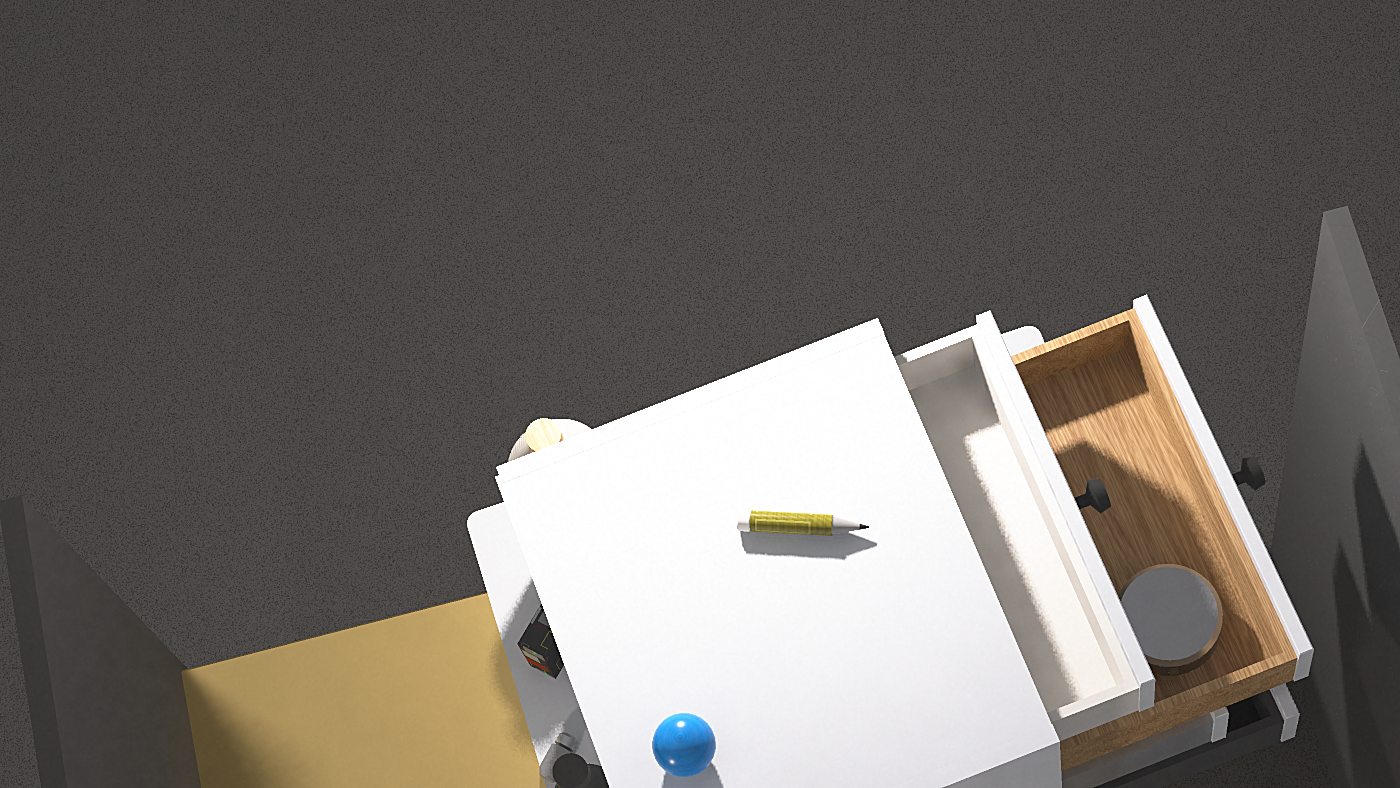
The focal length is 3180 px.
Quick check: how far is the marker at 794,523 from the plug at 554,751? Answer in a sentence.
My estimate is 0.54 m.
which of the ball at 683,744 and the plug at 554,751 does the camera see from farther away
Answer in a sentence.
The plug is deeper.
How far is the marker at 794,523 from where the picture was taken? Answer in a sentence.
I'd estimate 2.40 m.
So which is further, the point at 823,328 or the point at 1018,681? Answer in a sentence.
That's the point at 823,328.
